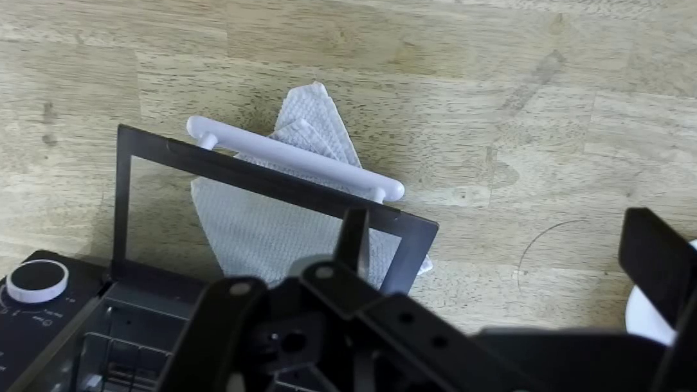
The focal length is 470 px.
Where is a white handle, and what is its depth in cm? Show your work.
Position in the image: (215, 133)
Edge pixels: (186, 127), (402, 194)
Size in the image = sqrt((402 - 186)^2 + (194 - 127)^2) = 226 px
Real size ≈ 20.2 cm
Distance = focal length * real size / size in the image = 470 * 20.2 / 226 = 42.0 cm
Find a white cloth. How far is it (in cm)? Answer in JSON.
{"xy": [266, 233], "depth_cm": 46.0}
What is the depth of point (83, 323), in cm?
42.5
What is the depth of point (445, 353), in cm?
8.2
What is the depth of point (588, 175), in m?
0.467
